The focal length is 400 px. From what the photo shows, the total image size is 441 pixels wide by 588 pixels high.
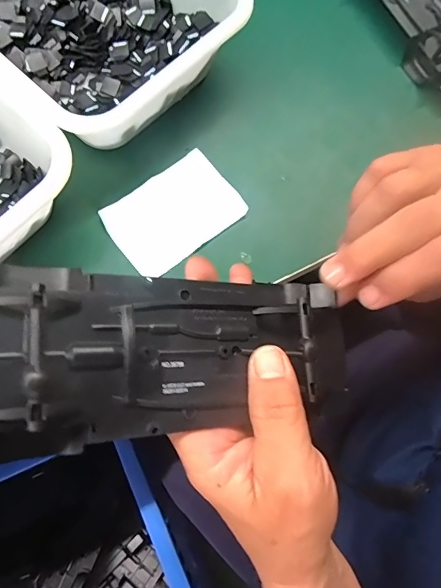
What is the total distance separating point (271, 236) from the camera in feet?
1.06

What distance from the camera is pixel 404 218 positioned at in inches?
7.66

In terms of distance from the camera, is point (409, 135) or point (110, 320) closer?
point (110, 320)

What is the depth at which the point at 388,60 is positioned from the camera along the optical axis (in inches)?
14.78

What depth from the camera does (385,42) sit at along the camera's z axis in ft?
1.23

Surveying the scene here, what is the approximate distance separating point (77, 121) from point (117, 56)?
0.387ft

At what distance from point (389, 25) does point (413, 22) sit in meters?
0.02

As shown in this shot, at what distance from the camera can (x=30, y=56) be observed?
1.067 ft

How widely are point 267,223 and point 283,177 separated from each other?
0.139 feet

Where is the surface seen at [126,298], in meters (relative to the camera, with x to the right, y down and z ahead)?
(-0.041, 0.002, 0.168)

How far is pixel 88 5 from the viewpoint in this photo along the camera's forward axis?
0.34m

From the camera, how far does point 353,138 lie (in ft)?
1.16

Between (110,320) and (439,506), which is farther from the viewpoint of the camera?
(439,506)

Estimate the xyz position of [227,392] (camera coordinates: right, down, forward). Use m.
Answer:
(0.003, 0.046, 0.183)

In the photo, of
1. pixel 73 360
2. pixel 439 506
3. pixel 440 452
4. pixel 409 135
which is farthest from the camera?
pixel 409 135

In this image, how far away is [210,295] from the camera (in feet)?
0.62

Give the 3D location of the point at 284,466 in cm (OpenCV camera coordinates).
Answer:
(2.5, 7.1, 16.3)

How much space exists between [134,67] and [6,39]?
10.8 centimetres

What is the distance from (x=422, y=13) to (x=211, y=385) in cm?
38.9

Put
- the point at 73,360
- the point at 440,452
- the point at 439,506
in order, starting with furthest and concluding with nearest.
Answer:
the point at 440,452
the point at 439,506
the point at 73,360

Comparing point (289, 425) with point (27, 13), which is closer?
point (289, 425)

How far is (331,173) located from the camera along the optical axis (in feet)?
1.12

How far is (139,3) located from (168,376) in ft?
1.14
